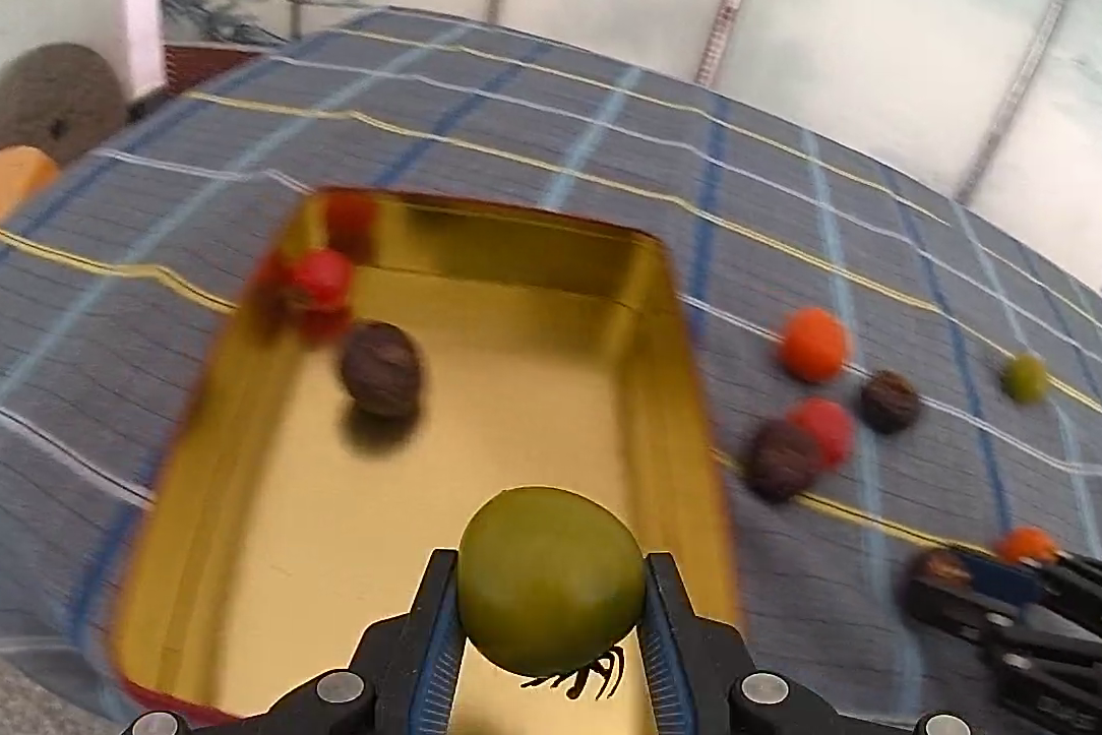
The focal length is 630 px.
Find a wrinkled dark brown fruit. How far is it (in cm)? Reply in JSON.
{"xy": [379, 366], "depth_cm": 23.7}
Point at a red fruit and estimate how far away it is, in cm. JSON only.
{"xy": [819, 417], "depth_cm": 26.8}
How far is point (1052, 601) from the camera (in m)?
0.21
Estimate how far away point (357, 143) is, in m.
0.40
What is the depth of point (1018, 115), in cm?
72.6
